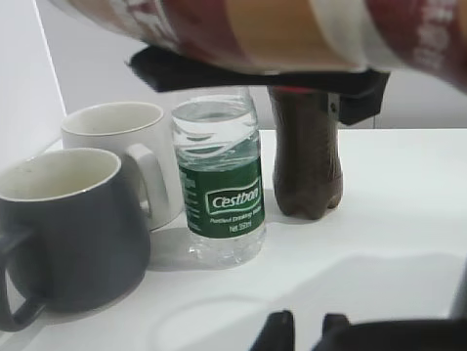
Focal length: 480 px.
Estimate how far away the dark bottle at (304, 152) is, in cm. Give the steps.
Physical span ≈ 5.0 cm
Edges: (277, 154), (337, 151)
Span in the image = sqrt((337 - 277)^2 + (154 - 151)^2) = 60 px
Distance from the camera = focal length * physical span / span in the image = 480 * 5.0 / 60 = 40.0 cm
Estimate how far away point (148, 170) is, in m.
0.356
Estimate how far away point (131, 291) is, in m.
0.332
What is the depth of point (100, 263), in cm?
29.9
